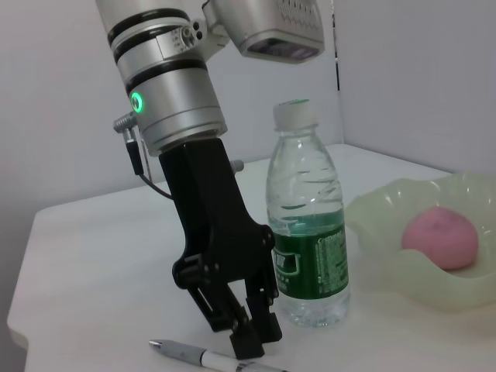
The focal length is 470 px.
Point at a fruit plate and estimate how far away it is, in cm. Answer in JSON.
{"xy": [387, 203], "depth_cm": 50.1}
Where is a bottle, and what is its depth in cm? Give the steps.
Position in the image: (307, 213)
Edges: (294, 101), (316, 325)
Span in pixels = √((316 − 294)² + (325 − 101)²) = 225 px
Physical span ≈ 17.8 cm
Distance = focal length × physical span / span in pixels = 470 × 17.8 / 225 = 37.2 cm
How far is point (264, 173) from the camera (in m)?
0.856
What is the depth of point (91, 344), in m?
0.401
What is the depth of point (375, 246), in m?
0.400
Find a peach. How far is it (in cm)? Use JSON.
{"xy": [439, 237], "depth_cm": 42.5}
